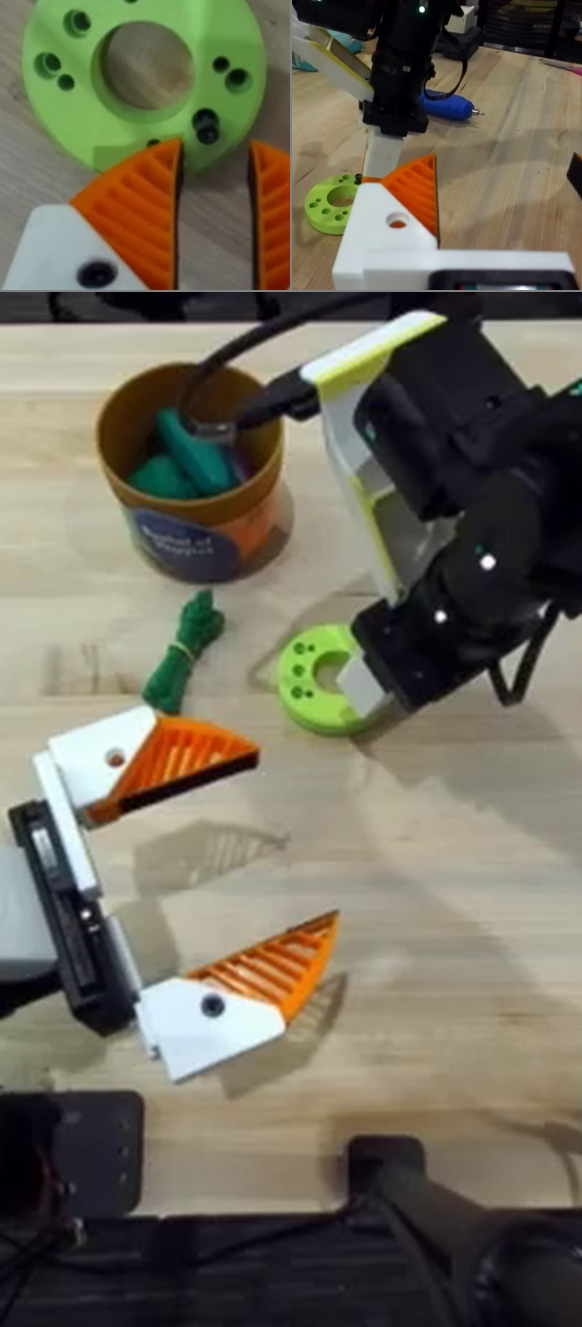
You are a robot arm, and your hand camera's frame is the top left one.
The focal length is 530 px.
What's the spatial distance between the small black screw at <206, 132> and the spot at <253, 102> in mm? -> 22mm.
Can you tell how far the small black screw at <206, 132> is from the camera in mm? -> 205mm.
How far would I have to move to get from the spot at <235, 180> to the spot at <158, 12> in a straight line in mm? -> 78mm.
